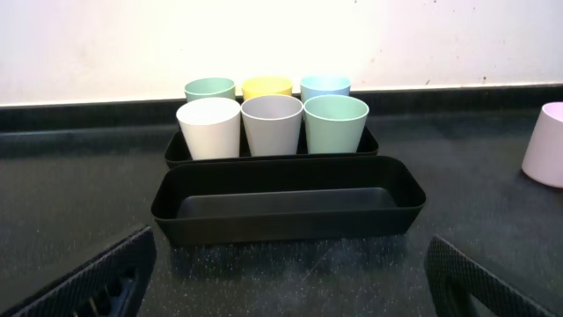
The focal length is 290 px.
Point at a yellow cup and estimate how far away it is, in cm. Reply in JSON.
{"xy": [252, 84], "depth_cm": 47.9}
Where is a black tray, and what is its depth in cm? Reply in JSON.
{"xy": [331, 197], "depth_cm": 35.9}
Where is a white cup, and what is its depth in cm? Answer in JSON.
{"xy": [215, 126], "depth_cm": 34.1}
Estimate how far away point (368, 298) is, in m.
0.249
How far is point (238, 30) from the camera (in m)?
0.515
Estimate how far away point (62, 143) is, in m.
0.499
